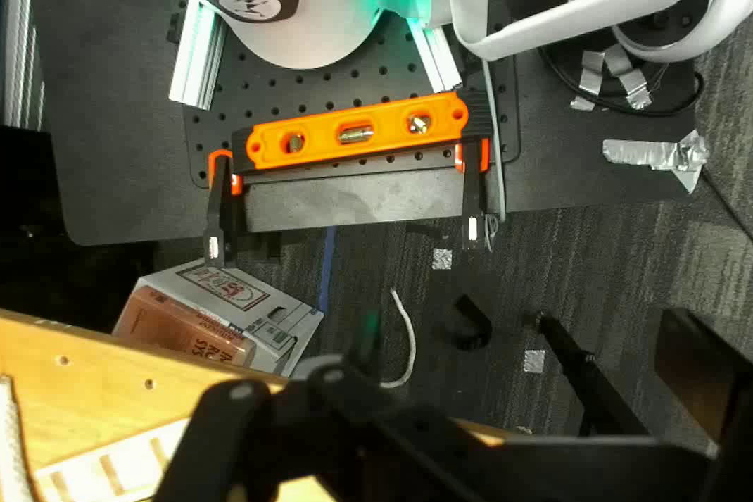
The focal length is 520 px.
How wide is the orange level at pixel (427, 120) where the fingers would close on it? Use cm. 4.1
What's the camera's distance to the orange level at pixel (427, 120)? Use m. 0.446
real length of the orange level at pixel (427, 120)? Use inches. 8.5
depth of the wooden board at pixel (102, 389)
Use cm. 45.8
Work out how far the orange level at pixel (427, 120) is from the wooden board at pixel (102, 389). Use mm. 372
